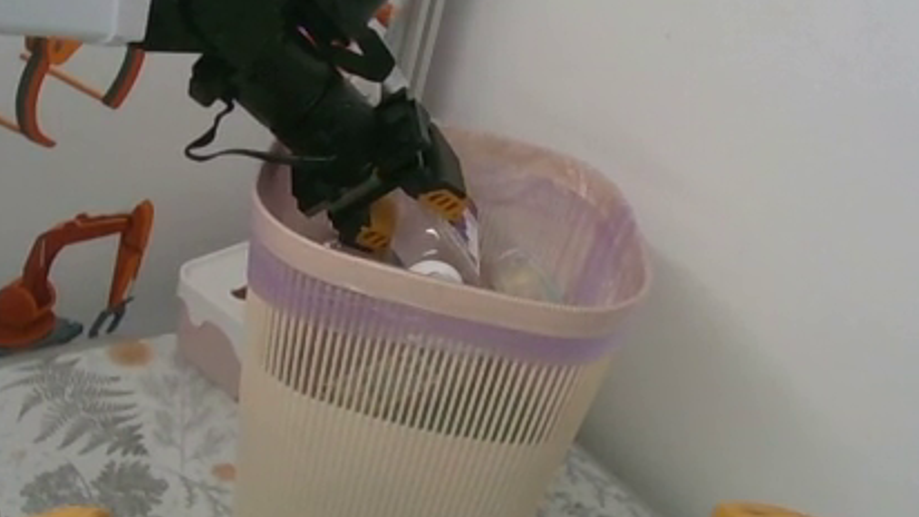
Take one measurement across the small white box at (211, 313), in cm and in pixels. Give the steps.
True span ~ 12.0 cm
Endpoints: (208, 378), (214, 251)
Apparent span = sqrt((214 - 208)**2 + (378 - 251)**2) = 127 px
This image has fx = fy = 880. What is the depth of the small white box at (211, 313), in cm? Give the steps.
Distance = focal length * true span / apparent span = 880 * 12.0 / 127 = 83.1 cm
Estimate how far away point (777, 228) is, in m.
0.72
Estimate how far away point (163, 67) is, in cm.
82.0
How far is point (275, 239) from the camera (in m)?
0.49
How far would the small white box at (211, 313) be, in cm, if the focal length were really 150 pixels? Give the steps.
Distance = focal length * true span / apparent span = 150 * 12.0 / 127 = 14.2 cm
